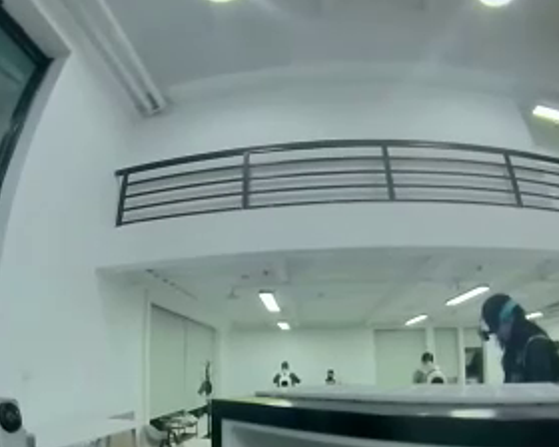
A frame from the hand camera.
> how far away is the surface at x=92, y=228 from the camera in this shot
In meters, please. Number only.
3.155
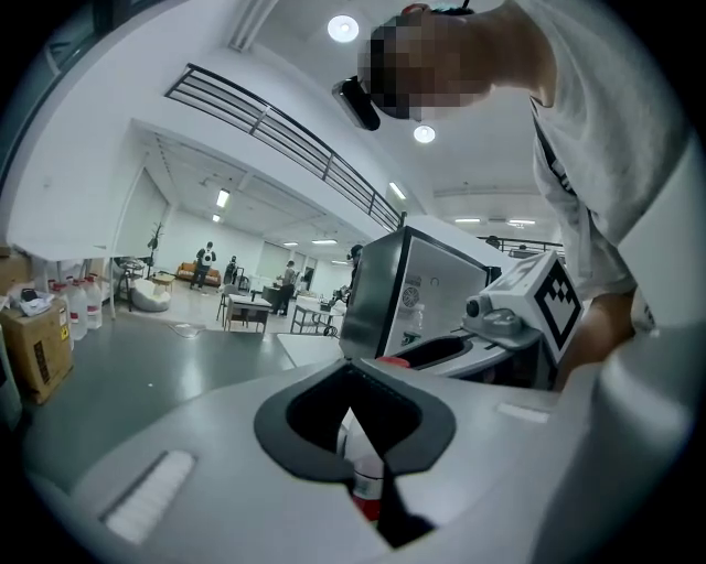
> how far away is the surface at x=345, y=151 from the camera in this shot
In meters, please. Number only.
3.407
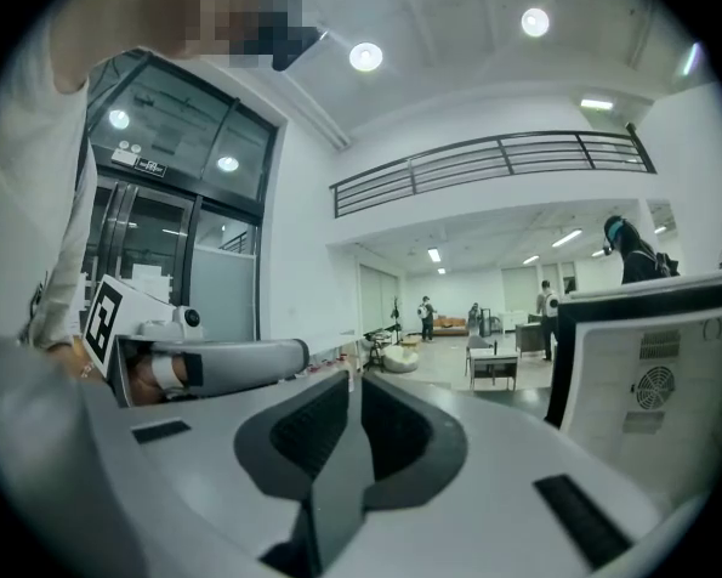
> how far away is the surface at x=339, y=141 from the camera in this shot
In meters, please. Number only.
3.435
